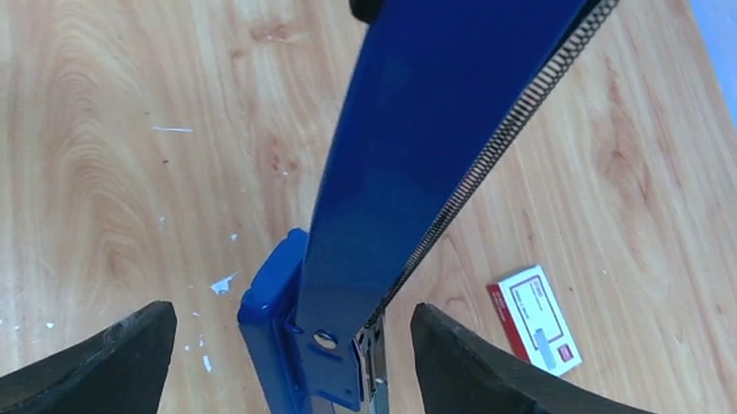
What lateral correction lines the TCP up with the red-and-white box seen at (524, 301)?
right: 5.6 inches
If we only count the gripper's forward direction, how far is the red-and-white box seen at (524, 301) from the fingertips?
approx. 4.1 inches
